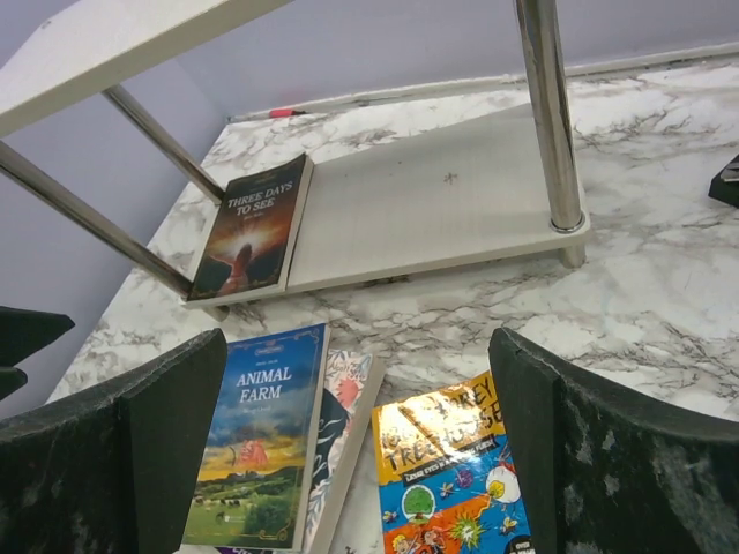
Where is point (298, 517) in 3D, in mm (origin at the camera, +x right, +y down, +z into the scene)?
(-63, 200, 379)

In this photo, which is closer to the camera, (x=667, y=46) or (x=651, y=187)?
(x=651, y=187)

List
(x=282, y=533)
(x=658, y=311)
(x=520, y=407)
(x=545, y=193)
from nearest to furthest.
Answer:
(x=520, y=407), (x=282, y=533), (x=658, y=311), (x=545, y=193)

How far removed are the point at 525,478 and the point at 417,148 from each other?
491mm

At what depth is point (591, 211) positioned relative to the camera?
48.5cm

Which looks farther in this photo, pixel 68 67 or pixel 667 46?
pixel 667 46

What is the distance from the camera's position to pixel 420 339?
48.9cm

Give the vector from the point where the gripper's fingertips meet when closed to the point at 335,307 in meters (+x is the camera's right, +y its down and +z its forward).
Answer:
(-0.041, 0.014, 0.413)

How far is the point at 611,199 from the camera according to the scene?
1.582ft

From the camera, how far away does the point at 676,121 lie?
0.501 m

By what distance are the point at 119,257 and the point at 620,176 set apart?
0.818 meters

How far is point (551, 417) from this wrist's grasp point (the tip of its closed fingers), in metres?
0.069

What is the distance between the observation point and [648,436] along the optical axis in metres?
0.063

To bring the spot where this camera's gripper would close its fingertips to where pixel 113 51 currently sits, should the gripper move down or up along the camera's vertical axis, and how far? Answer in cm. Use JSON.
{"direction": "up", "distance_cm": 17.4}

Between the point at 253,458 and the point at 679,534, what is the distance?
0.426 meters

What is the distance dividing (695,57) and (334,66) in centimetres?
52.4

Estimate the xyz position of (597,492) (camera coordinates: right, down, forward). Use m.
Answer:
(0.039, 0.037, 0.078)

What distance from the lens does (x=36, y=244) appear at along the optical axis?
0.719 meters

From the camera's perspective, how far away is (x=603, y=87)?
1.875 ft

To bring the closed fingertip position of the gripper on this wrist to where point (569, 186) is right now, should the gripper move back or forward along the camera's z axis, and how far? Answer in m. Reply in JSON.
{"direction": "forward", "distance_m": 0.217}

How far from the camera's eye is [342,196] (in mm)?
566

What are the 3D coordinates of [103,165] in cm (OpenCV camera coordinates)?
(-47.8, -20.3, 79.4)

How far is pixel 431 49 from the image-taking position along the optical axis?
0.682 m

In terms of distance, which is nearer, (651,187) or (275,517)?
(275,517)

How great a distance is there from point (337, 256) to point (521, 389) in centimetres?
40.9

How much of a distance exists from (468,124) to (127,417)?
0.526m

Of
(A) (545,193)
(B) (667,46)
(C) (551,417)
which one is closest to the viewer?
(C) (551,417)
